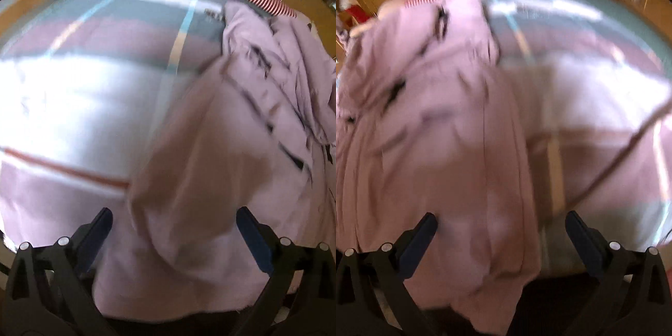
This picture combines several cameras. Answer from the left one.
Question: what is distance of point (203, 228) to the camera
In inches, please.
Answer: 5.0 inches.

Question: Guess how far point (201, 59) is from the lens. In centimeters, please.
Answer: 20.4 centimeters.

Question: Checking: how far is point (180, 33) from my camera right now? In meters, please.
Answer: 0.210 meters.

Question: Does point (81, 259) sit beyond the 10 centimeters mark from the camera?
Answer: No.

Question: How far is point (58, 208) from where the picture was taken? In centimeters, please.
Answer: 12.8 centimeters.

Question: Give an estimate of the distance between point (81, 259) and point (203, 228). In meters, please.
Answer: 0.099 meters.

